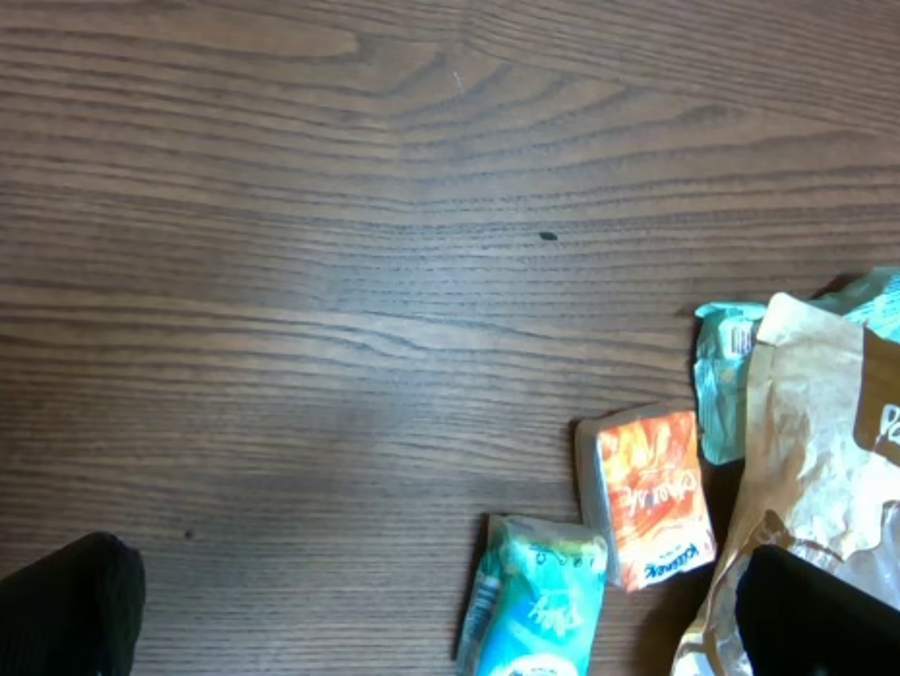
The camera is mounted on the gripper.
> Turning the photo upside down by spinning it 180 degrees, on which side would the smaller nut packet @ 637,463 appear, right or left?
left
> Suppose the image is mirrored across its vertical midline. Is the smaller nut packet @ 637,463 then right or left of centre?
left
